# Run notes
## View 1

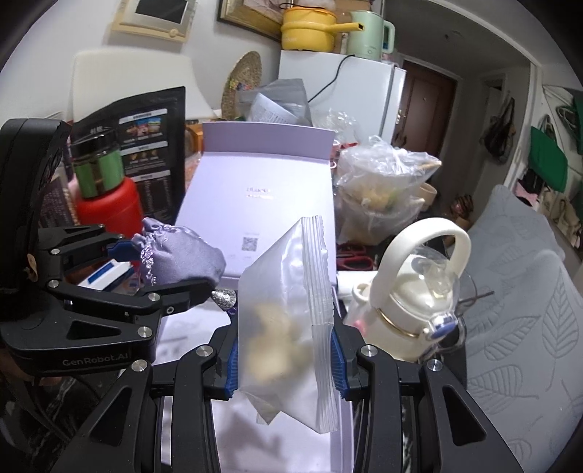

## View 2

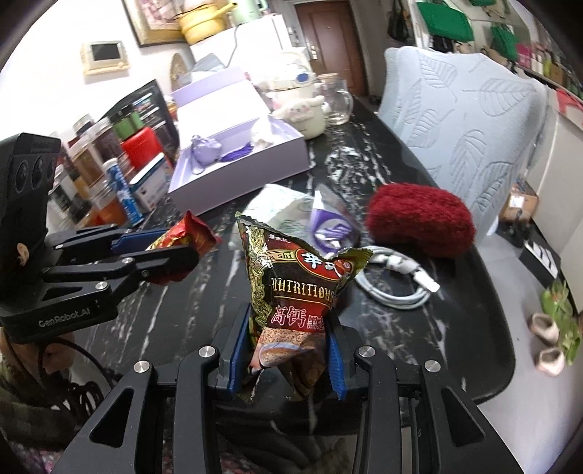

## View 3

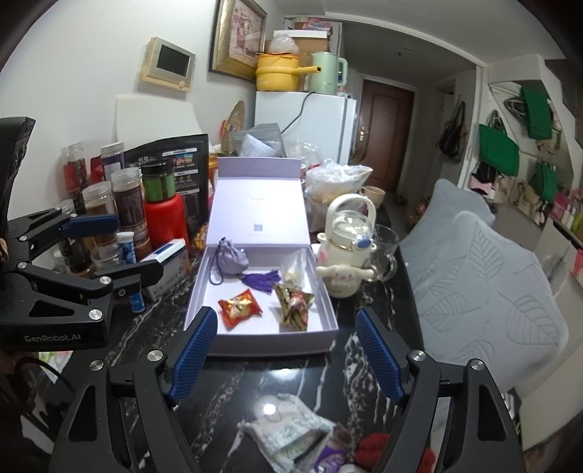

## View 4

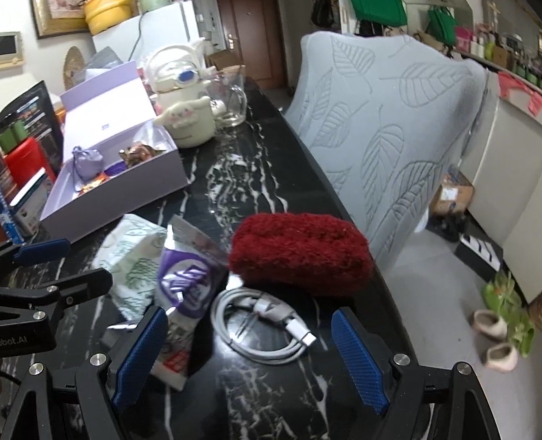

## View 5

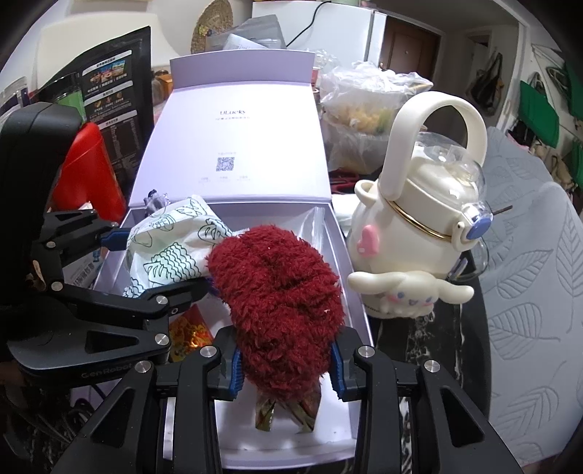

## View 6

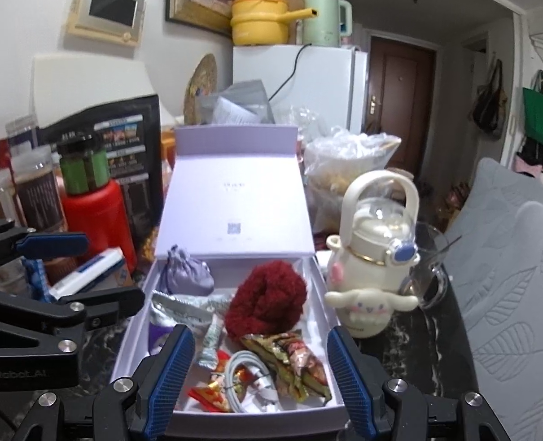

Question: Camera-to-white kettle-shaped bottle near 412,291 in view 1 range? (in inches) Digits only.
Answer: 5.9

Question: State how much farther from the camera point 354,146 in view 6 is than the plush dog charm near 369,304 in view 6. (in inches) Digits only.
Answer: 8.4

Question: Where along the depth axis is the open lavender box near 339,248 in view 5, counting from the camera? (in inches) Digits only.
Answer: 7.8

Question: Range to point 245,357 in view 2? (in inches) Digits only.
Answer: 3.4

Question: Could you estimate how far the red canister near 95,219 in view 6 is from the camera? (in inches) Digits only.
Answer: 12.8

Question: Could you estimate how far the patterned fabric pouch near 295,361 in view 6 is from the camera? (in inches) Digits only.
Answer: 8.6

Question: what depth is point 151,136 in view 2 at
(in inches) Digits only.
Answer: 16.5

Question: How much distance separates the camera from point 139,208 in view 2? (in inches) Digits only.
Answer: 15.6

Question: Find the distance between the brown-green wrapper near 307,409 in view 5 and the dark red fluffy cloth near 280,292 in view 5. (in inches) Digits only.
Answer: 3.2

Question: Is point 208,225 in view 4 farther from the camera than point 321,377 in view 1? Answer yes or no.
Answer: Yes.

